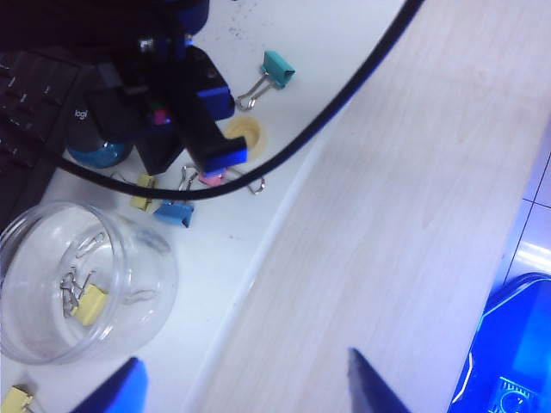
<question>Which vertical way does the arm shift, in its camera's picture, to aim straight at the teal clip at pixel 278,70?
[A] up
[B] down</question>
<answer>[A] up</answer>
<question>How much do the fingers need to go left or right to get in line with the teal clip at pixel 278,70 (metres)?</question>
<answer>Right by 0.004m.</answer>
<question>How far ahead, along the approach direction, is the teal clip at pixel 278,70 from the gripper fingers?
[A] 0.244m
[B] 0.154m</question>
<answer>[A] 0.244m</answer>
